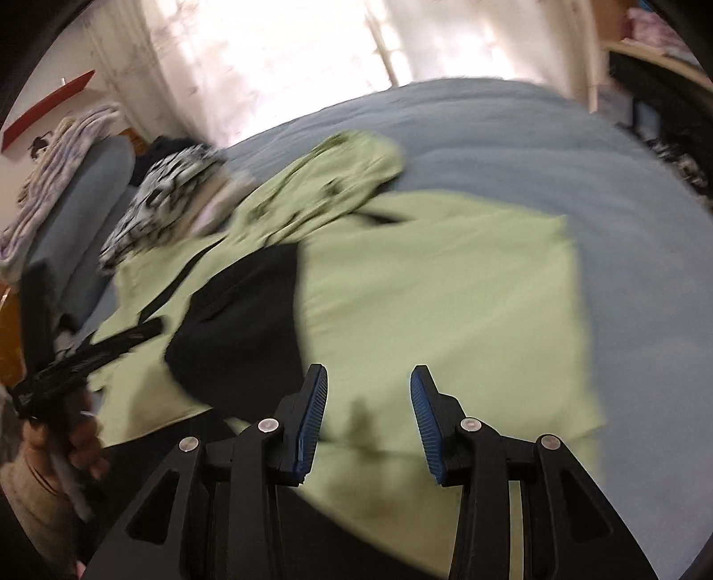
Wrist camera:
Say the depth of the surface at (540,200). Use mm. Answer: approximately 169 mm
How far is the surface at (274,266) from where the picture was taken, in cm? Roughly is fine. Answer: approximately 20 cm
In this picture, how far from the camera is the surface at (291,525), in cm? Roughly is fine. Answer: approximately 10 cm
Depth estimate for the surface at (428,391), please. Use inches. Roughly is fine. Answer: approximately 4 in
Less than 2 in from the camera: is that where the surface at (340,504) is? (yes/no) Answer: no
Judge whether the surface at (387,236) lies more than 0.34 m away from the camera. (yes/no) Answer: no
